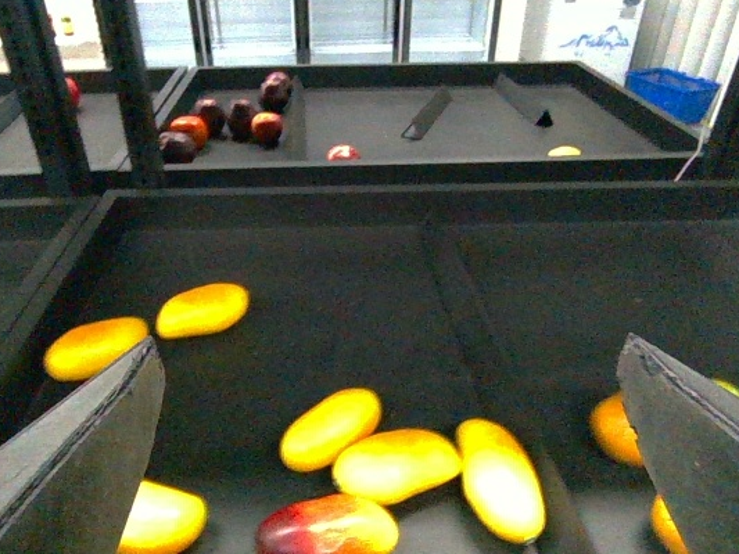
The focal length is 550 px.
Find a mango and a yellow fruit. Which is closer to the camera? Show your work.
Mango: at (395, 464), depth ~ 51.2 cm
Yellow fruit: at (347, 416), depth ~ 56.3 cm
Comparison: 51.2 < 56.3
Answer: mango
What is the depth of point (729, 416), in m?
0.077
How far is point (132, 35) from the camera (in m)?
0.867
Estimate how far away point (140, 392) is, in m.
0.090
